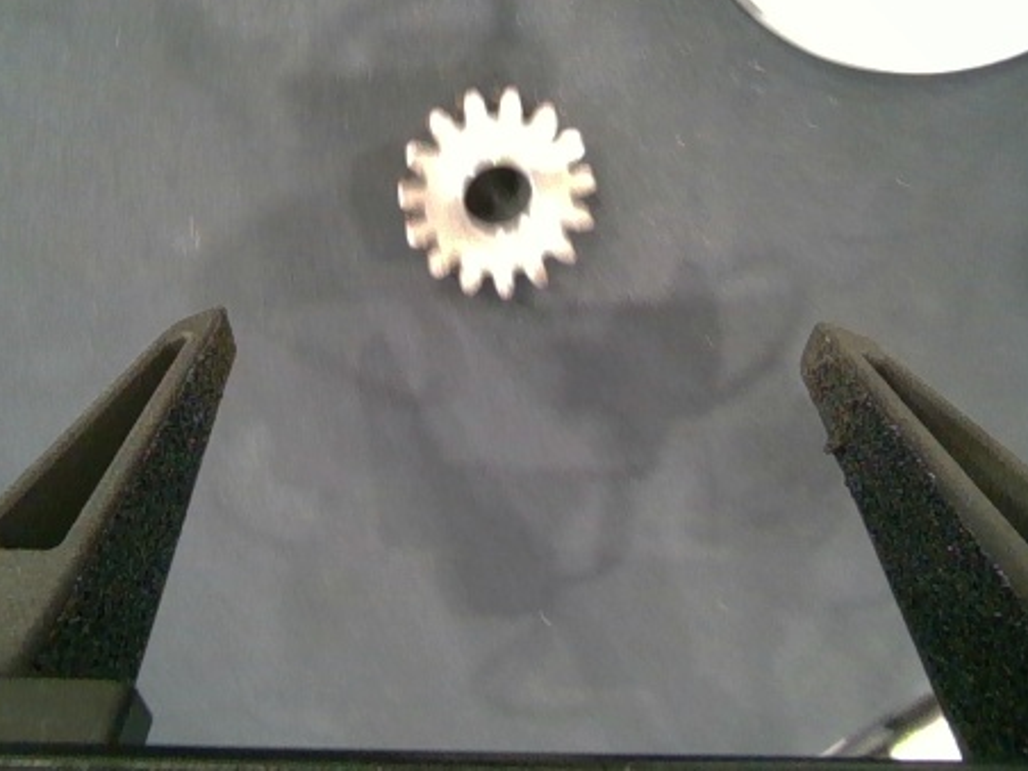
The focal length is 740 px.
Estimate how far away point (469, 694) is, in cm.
23.8
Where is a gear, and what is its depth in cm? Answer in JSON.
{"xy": [494, 210], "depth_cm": 16.6}
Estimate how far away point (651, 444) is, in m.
0.213
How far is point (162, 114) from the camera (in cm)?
17.0
